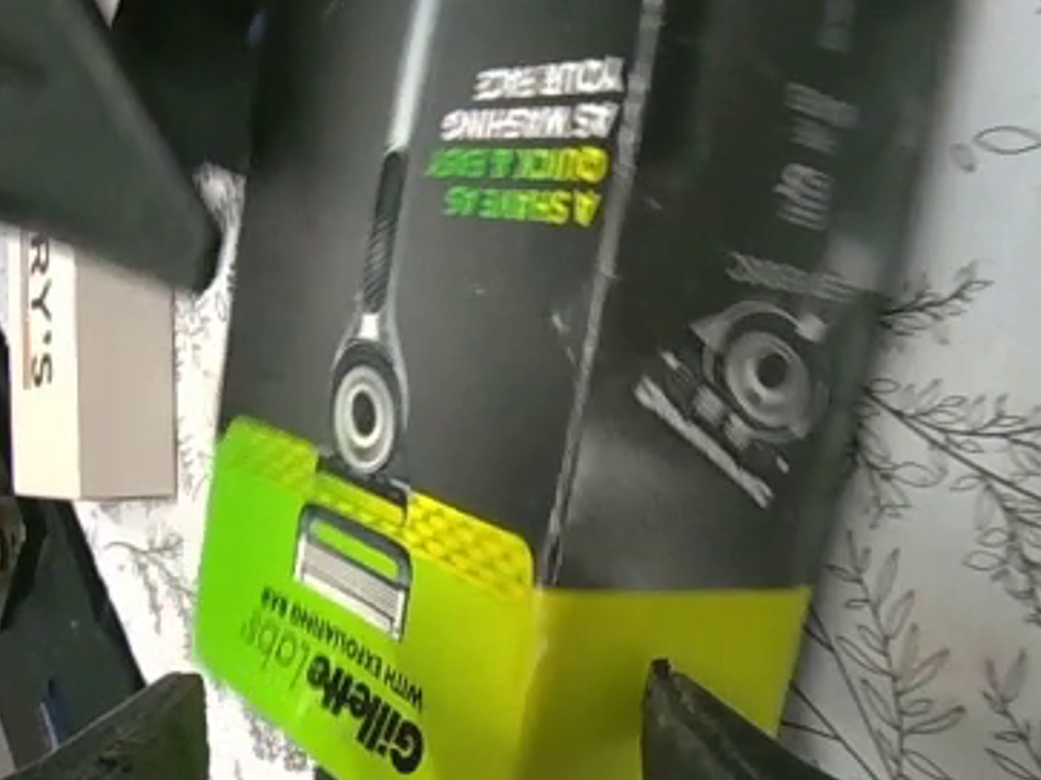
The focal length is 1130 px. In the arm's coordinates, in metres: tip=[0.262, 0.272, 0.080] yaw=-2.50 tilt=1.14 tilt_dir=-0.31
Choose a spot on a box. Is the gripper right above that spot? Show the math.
Box: pixel (595, 104)
Where the gripper would land: (455, 695)
Error right in the image ≈ 0.024 m
Error up in the image ≈ 0.072 m
Image right, in the arm's axes = (cos(yaw), sin(yaw)) = (cos(-2.50), sin(-2.50)) = (-0.801, -0.598)
Image up, in the arm's axes = (-sin(yaw), cos(yaw)) = (0.598, -0.801)
Move = error right * image right + error up * image up = 0.024 * (-0.801, -0.598) + 0.072 * (0.598, -0.801) = (0.024, -0.072) m
New position = tip + move = (0.262, 0.272) + (0.024, -0.072) = (0.286, 0.200) m
Length of the move = sqrt(0.024^2 + (-0.072)^2) = 0.076 m
Lined up (within 0.02 m)? 0.076 >= 0.02, so no
